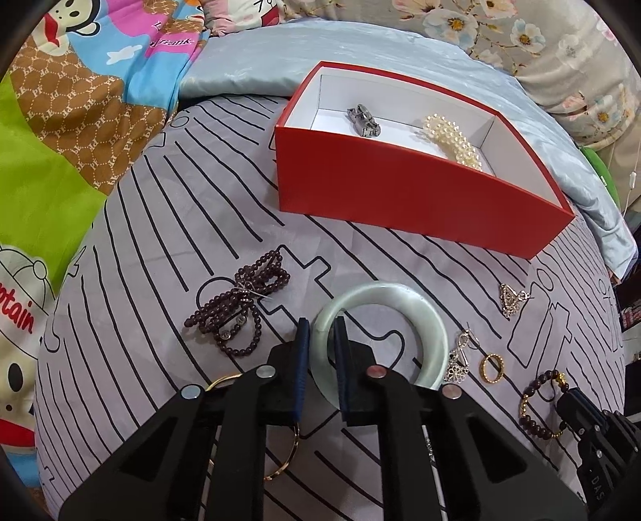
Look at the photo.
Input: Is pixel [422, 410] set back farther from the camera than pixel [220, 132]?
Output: No
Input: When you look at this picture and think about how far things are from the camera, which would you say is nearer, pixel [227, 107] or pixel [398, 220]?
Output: I'd say pixel [398, 220].
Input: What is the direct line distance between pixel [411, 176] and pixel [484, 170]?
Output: I'd say 18.6 cm.
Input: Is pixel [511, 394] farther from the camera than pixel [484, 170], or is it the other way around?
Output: Pixel [484, 170], I'd say.
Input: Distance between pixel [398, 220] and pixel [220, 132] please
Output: Best guess: 19.7 cm.
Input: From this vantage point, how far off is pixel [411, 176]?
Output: About 12.6 cm.
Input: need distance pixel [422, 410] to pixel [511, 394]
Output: Looks like 11.9 cm.
